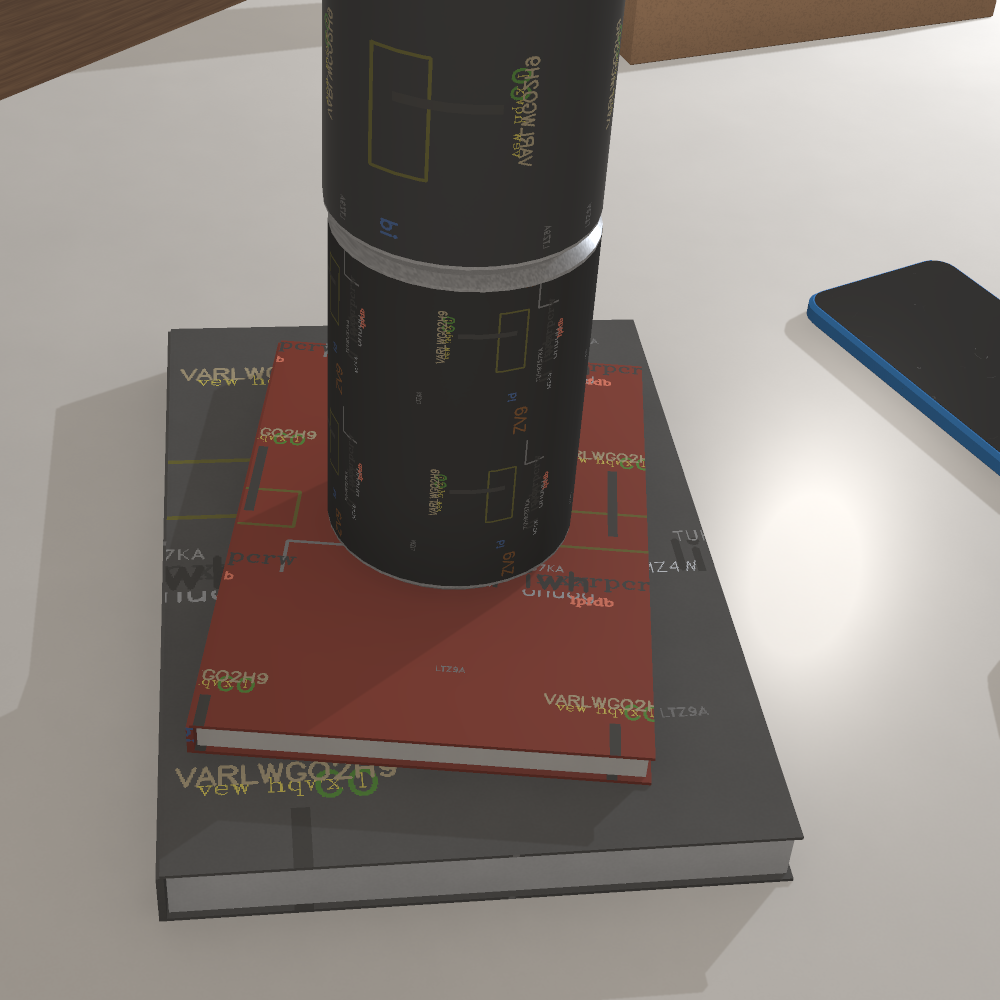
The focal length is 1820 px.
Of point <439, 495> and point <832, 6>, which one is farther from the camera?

Point <832, 6>.

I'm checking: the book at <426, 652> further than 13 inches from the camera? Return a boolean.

True

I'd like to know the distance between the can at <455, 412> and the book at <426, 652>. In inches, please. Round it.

3 inches.

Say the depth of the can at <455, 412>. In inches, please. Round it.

19 inches.

